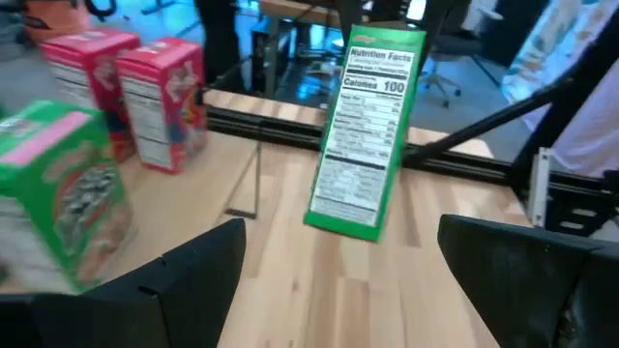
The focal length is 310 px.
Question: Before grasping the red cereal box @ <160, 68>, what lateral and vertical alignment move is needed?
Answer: Left 13.8 centimeters, up 5.2 centimeters

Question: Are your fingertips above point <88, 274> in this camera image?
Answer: Yes

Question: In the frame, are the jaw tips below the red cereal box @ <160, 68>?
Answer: Yes

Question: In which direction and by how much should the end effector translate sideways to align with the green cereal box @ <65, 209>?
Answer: Left 16.0 centimeters

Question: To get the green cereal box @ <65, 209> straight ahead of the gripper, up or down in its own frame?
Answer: Down

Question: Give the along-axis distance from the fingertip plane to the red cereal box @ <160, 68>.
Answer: About 17.9 centimeters

